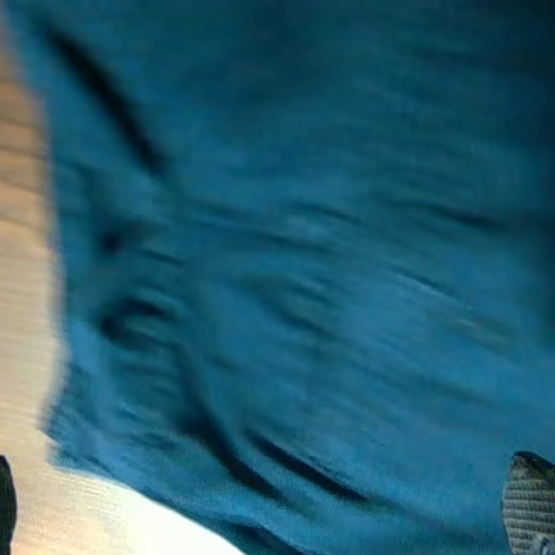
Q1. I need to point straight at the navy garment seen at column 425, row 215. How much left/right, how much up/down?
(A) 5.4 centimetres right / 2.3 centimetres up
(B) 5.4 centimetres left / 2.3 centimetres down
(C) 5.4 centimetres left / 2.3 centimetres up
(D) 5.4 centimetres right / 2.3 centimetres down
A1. A

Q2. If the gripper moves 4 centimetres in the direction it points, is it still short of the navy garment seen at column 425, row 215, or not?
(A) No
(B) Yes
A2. B

